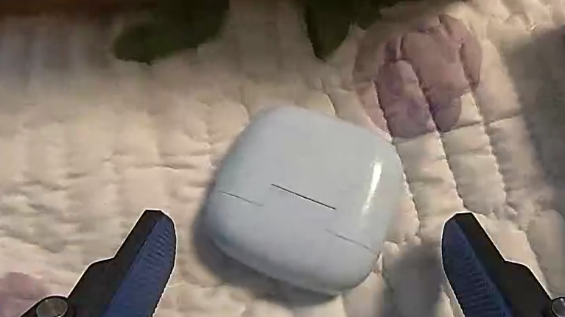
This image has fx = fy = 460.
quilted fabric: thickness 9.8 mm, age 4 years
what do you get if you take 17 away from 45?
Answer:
28
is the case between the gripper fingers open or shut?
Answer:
the case is shut.
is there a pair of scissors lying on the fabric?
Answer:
no, there aren't any scissors on the fabric.
For a two-finger grasp, how wide is the white earbud case located at (302,211)?
Answer:
0.04 meters.
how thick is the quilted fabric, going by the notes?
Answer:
9.8 mm
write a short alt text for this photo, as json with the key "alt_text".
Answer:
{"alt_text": "a small rounded white case on a quilted floral fabric, between two gripper fingers"}
